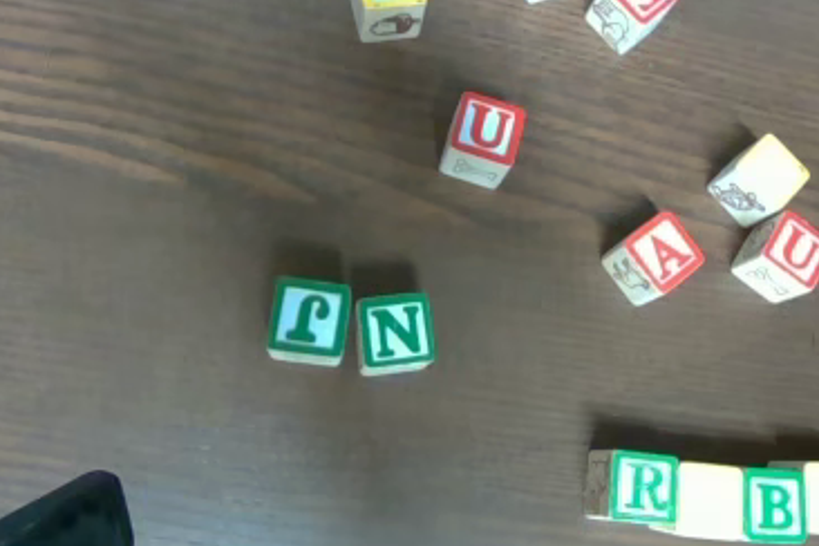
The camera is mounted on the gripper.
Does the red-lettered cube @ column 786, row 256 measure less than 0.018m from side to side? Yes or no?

No.

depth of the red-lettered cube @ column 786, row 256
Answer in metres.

0.344

